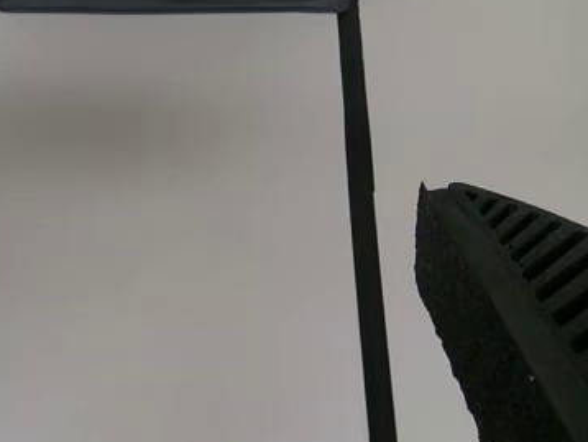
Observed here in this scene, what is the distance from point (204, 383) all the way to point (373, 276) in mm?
135

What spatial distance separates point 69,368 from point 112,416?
0.041 meters

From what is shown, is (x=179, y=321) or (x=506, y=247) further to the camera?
(x=179, y=321)

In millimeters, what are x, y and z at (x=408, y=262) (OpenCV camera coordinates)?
(79, 28, 462)

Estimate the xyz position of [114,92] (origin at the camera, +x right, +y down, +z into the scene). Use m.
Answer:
(-0.139, -0.099, 0.483)

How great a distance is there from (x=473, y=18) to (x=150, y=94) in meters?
0.278

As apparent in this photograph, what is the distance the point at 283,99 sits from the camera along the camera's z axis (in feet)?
1.627

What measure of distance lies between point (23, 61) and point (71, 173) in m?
0.107

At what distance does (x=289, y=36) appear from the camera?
517 millimetres

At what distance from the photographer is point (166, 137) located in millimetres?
474

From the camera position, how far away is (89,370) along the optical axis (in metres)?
0.413

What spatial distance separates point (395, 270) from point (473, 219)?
1.176 ft

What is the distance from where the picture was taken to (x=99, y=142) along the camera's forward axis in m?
0.468

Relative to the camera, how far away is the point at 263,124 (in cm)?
48.7

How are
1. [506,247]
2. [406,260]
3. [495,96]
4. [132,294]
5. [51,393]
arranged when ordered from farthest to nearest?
[495,96] > [406,260] > [132,294] > [51,393] > [506,247]

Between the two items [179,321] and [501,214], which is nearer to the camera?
[501,214]

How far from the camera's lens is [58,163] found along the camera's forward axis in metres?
0.459

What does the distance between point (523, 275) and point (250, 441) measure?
34.8 centimetres

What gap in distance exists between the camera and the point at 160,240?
17.59 inches

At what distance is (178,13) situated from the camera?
1.683ft

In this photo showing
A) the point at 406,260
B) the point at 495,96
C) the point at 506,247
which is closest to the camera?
the point at 506,247

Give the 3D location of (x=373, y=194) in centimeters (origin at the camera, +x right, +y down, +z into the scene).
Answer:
(5.7, -2.0, 47.6)

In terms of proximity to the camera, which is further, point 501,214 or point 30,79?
point 30,79
